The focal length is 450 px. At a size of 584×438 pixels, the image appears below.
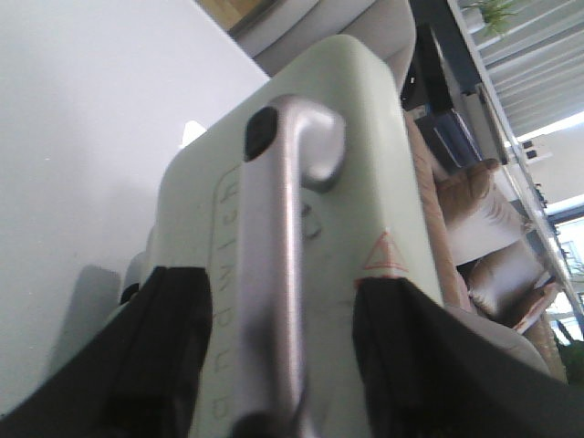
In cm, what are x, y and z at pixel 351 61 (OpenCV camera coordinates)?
(2.5, -5.9, 19.3)

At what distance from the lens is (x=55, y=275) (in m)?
0.299

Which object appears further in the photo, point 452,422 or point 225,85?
point 225,85

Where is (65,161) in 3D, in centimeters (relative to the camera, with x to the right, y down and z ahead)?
(-16.7, -2.8, 33.3)

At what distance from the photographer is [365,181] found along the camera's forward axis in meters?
0.164

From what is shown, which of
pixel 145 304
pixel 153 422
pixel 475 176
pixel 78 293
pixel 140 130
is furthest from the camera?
pixel 475 176

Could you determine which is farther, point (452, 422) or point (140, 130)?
point (140, 130)

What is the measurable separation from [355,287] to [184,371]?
0.246 feet

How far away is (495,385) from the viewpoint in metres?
0.074

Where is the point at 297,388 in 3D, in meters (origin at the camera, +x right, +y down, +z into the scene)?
(0.001, 0.043, 0.103)

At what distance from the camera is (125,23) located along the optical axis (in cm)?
44.0

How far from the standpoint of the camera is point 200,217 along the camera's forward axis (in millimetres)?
220

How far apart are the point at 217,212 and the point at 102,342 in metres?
0.127

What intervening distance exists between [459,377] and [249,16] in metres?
1.043

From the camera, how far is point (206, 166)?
0.234m

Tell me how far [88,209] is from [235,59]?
0.337m

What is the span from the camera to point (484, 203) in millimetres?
1805

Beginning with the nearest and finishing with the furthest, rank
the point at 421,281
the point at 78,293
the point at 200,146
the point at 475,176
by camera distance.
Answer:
the point at 421,281 → the point at 200,146 → the point at 78,293 → the point at 475,176

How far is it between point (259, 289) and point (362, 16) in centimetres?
116.6

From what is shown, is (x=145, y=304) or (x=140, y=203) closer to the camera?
(x=145, y=304)

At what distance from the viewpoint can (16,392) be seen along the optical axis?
257 millimetres

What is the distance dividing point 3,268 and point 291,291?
23.6 centimetres

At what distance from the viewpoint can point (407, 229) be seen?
6.53 inches
